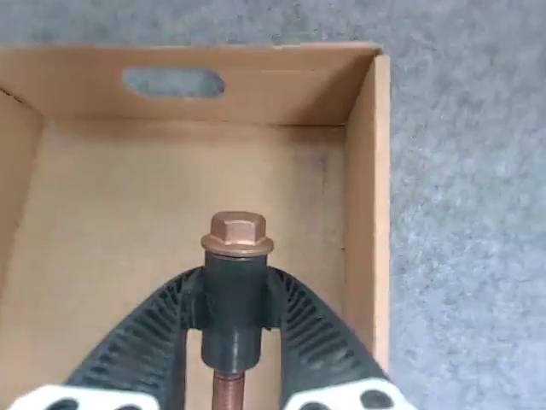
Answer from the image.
Q: In this photo, does the surface at column 440, row 92 lie less than 43 centimeters from the point the shot was taken from? Write 1 for yes and 0 for no.
A: 1
Q: What's the depth of the surface at column 417, row 383 in this frame (centimetres)? Roughly is fine.
A: 18 centimeters
Q: So how far away from us is the surface at column 364, row 137 in this picture (centimetres)? Roughly is fine.
A: 17 centimeters
Q: Which is at less depth: the surface at column 193, row 41 or the surface at column 472, row 102?
A: The surface at column 472, row 102
Q: Estimate depth: the surface at column 45, row 342. (Unit: centimetres) Roughly is fine.
A: 21 centimeters
Q: From where this photo was taken, how far away is the surface at column 22, row 237 (centimetres)? Roughly is fine.
A: 23 centimeters
Q: I need the actual distance from the surface at column 22, row 237 to the surface at column 417, row 383, not the on-screen one. (Unit: centimetres) Roughly is fine.
A: 23 centimeters
